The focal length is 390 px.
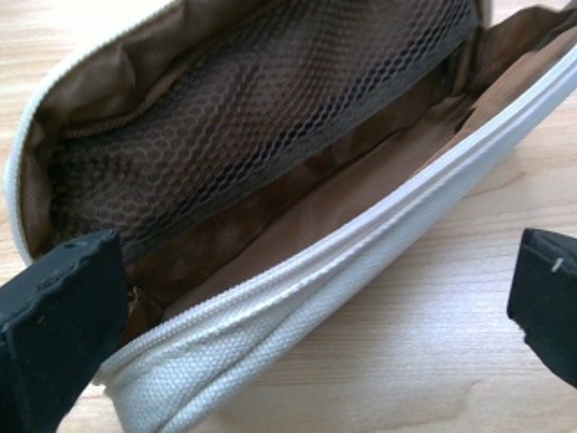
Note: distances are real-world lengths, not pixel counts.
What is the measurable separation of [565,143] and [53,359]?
24.5 cm

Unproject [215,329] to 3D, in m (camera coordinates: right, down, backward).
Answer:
(-0.015, 0.024, -0.083)

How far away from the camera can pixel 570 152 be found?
0.677ft

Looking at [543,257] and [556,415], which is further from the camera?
[556,415]

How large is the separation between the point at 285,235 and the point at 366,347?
0.060m

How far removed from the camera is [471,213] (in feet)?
0.636

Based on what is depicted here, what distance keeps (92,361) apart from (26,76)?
0.284m

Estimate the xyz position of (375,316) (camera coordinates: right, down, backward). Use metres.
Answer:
(0.039, 0.044, -0.174)

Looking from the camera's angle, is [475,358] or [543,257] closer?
[543,257]

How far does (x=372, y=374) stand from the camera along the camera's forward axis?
0.534ft

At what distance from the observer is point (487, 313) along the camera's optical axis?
0.170 m

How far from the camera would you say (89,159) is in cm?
12.5

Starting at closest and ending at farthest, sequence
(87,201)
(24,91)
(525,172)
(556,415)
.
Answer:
(87,201), (556,415), (525,172), (24,91)

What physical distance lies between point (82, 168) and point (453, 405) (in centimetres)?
16.2

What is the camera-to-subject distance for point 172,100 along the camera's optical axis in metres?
0.130

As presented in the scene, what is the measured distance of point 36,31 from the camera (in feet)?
0.994

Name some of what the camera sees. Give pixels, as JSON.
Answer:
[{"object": "mesh pocket", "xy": [264, 109]}]

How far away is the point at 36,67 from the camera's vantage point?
28.1cm
